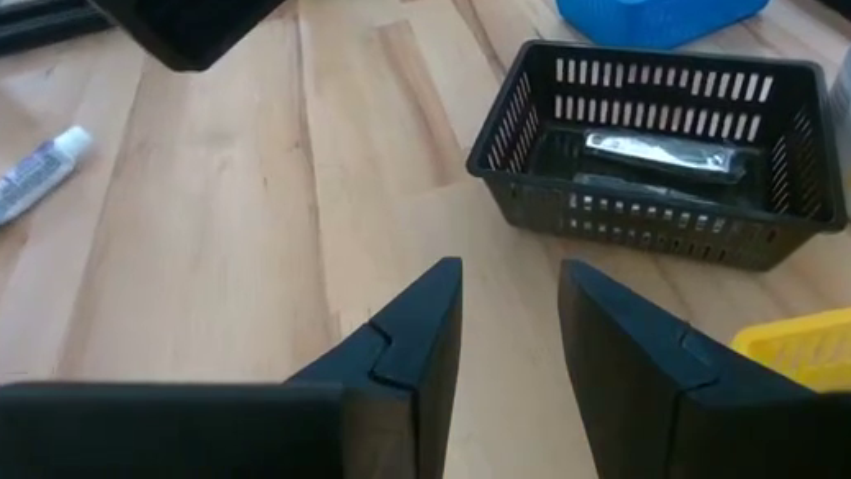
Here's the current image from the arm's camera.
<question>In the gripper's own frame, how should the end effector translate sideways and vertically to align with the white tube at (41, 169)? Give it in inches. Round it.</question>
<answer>12 inches left, 2 inches down</answer>
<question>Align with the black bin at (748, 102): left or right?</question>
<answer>right</answer>
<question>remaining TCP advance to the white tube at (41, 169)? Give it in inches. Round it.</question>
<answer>9 inches</answer>
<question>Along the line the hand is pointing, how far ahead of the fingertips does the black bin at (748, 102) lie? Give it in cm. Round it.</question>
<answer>19 centimeters</answer>
